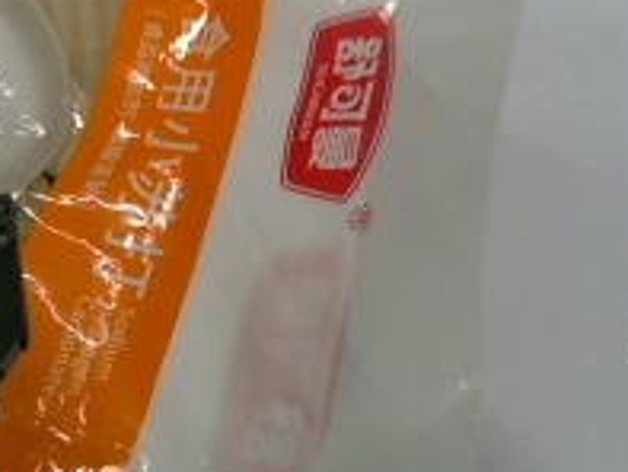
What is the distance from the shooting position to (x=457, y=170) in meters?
0.189

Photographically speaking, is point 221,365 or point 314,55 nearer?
point 221,365

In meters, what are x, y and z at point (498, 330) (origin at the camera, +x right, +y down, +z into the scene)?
(0.045, 0.023, 0.174)

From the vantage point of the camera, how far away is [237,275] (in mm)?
170

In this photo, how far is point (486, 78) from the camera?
199mm

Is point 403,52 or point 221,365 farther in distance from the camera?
point 403,52

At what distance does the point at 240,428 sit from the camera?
159 millimetres

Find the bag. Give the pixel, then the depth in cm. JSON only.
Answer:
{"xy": [189, 202], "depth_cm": 17.5}

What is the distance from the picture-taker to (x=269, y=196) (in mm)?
178

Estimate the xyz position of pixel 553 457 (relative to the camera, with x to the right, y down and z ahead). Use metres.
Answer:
(0.054, 0.050, 0.165)

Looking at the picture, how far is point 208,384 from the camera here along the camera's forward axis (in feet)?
0.528

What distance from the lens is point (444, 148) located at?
191 millimetres

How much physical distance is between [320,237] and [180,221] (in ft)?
0.116

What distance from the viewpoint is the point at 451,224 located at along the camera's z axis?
0.184 metres

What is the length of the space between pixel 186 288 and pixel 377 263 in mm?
48

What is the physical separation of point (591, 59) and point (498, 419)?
0.349ft

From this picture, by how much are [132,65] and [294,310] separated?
0.081 m
